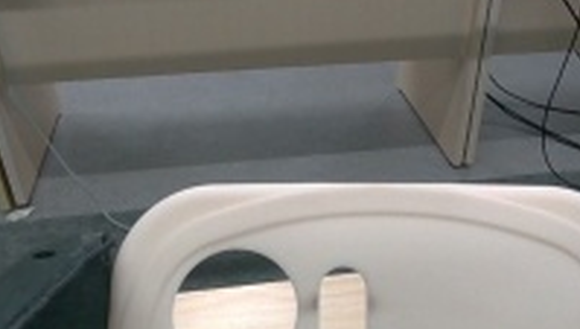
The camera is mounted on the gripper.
[request] So how far away from us is pixel (x=520, y=88) in this picture? No need to be exact.
[reply] As far as I can tell, pixel (x=520, y=88) is 7 feet from the camera.
[request] Tell me how far it is between pixel (x=520, y=88) and pixel (x=21, y=106). No need to be exact.
[reply] The real-world distance between pixel (x=520, y=88) and pixel (x=21, y=106) is approximately 5 feet.
[request] Compare the depth of pixel (x=290, y=53) and pixel (x=97, y=120); which is closer to the camera?
[reply] The nearer to the camera, of pixel (x=290, y=53) and pixel (x=97, y=120), is pixel (x=290, y=53).
[request] what is distance of pixel (x=21, y=106) to the camera
No need to be exact.
[reply] From where the picture was taken, pixel (x=21, y=106) is about 6 feet away.
[request] Does the camera see pixel (x=48, y=164) from a shorter distance than pixel (x=336, y=80)?
[reply] Yes.
